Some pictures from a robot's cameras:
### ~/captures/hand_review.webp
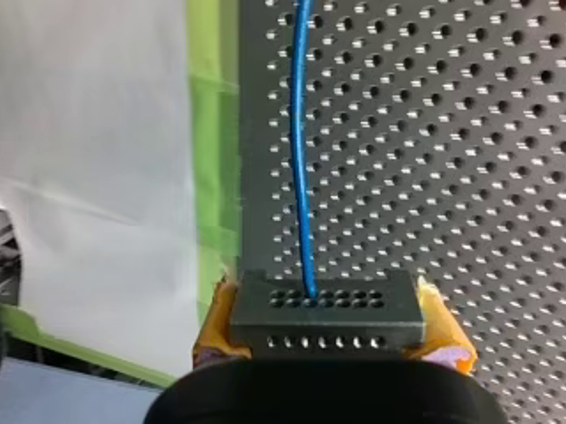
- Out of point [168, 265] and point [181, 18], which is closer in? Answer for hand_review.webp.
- Point [181, 18]
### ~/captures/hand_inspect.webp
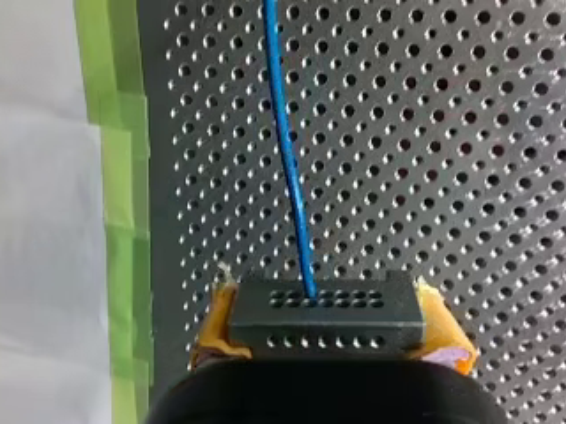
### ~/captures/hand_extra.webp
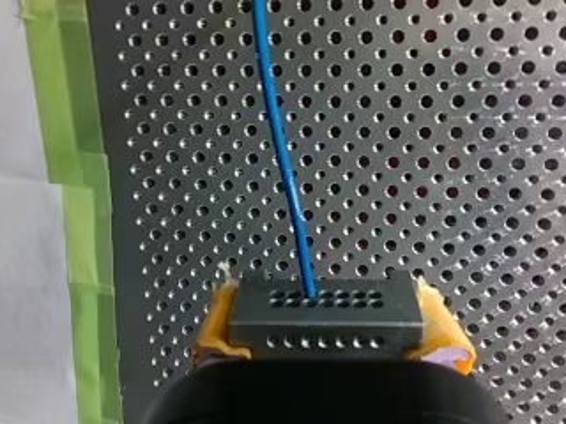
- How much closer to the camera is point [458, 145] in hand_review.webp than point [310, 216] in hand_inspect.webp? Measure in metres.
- 0.059m
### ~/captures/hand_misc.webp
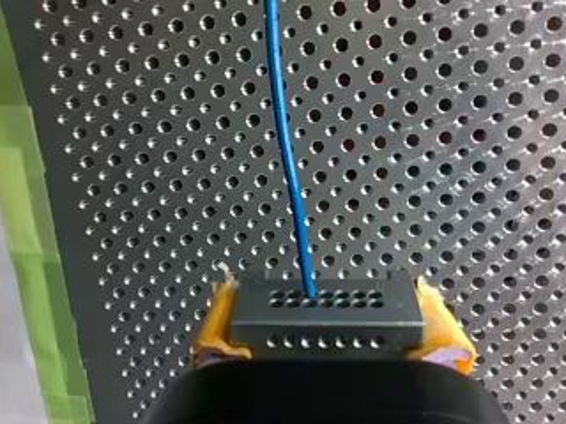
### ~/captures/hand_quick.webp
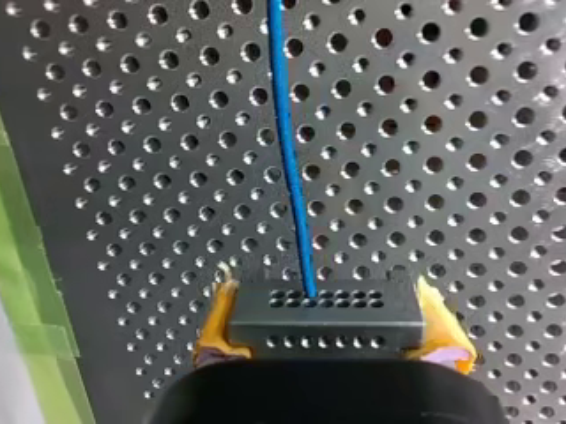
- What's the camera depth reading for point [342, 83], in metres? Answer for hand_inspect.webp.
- 0.360m
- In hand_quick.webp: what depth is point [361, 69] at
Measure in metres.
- 0.245m
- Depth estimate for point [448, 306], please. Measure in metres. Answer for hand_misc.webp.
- 0.365m
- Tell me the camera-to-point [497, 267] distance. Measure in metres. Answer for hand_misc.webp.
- 0.348m
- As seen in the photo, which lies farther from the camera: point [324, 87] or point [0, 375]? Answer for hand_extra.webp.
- Point [0, 375]
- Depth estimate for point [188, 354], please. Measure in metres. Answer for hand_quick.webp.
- 0.339m
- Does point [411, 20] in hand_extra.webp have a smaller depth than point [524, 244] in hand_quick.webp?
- Nope
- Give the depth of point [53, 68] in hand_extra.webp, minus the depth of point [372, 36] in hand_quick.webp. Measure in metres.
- 0.167m
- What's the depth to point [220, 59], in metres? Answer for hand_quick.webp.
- 0.253m
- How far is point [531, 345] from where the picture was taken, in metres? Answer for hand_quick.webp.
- 0.292m
